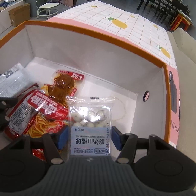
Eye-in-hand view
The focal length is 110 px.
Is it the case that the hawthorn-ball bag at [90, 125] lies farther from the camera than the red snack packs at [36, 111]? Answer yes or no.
No.
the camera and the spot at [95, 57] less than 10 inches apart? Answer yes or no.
Yes.
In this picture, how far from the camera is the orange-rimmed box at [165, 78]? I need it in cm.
15.5 centimetres.
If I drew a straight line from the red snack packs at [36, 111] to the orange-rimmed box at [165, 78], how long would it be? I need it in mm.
218 millimetres.
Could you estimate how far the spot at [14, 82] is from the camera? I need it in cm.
14.5 centimetres.
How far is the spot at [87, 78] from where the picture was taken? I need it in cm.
25.4 centimetres.
